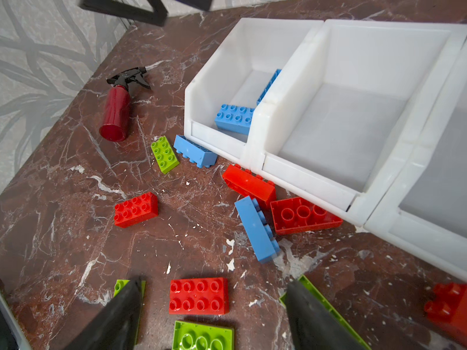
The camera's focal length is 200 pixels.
* **the blue lego at pixel column 259, row 234 - width (cm):** 2
* **the red toy brick at pixel column 135, row 210_width (cm):** 3
* **depth of the red lego at pixel column 197, row 295 (cm):** 21
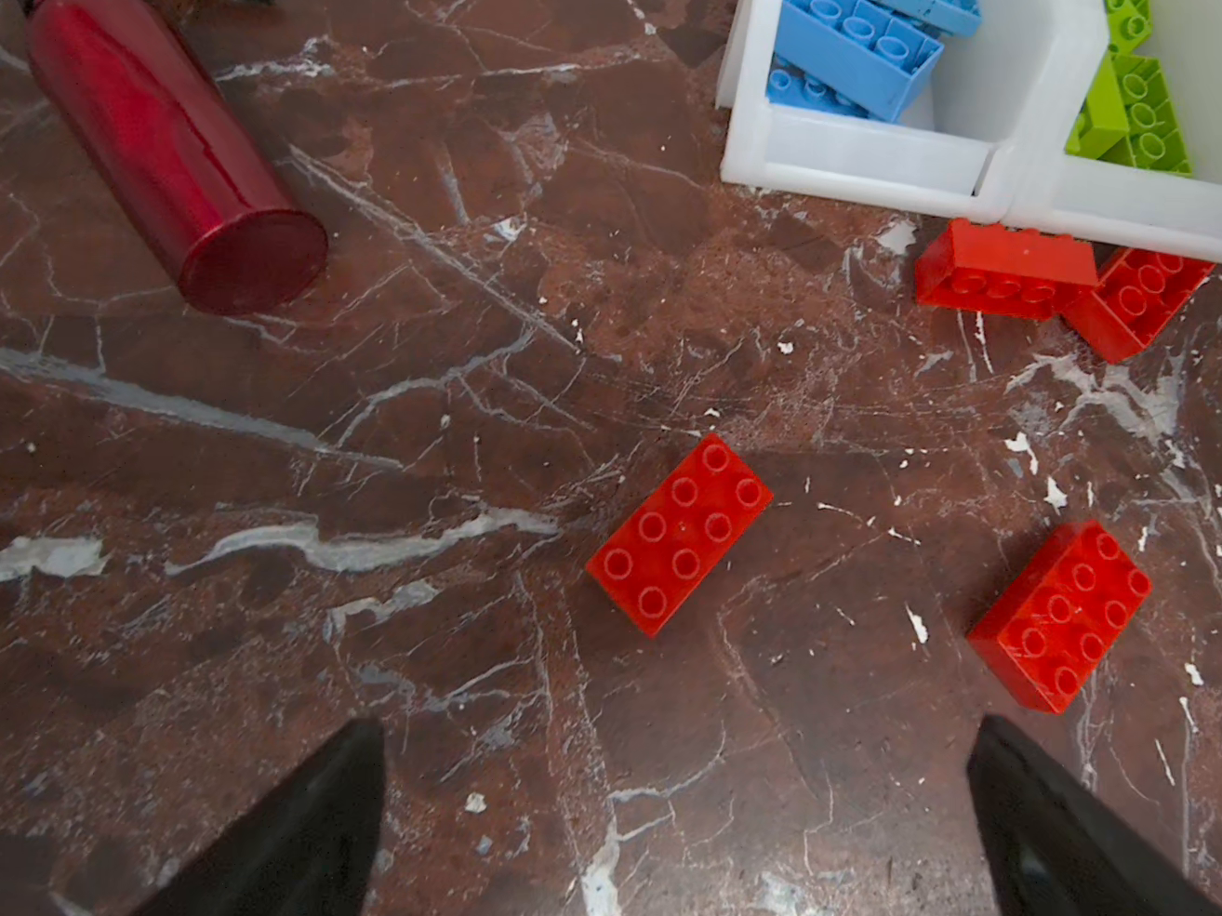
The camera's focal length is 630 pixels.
* **the red plastic lego brick at pixel column 651, row 564 - width (cm):** 3
* **depth of the red plastic lego brick at pixel column 651, row 564 (cm):** 21
